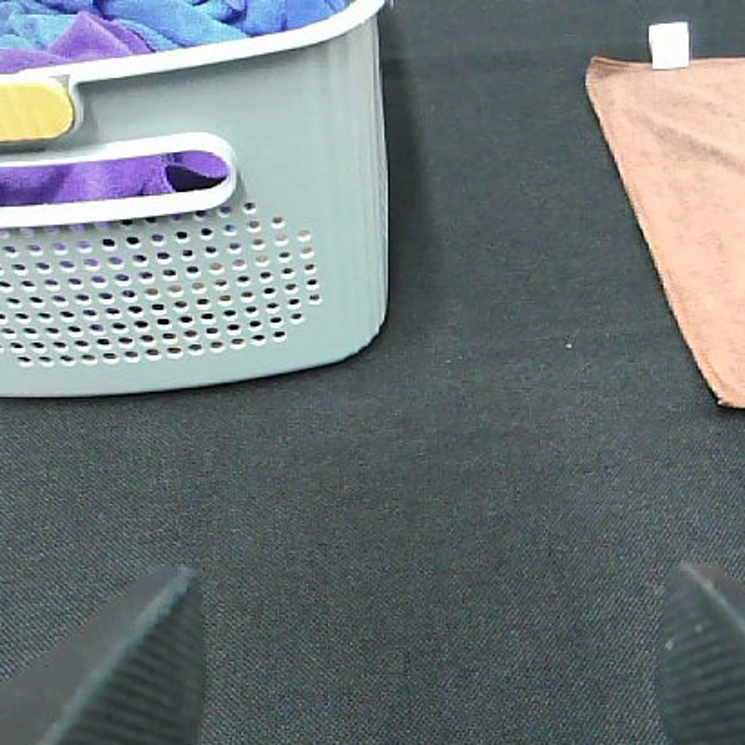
Q1. How far does the hand need to go straight ahead to be even with the yellow strip?
A1. 23.7 cm

Q2. Looking down the gripper's axis, how far ahead of the tips is the basket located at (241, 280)?
A2. 30.5 cm

Q3. What lateral offset do the fingertips have to make up to be aligned with the basket?
A3. 8.3 cm left

Q4. If the end effector should aim straight at the yellow strip, what in-plane move is needed?
A4. 14.9 cm left; 5.3 cm up

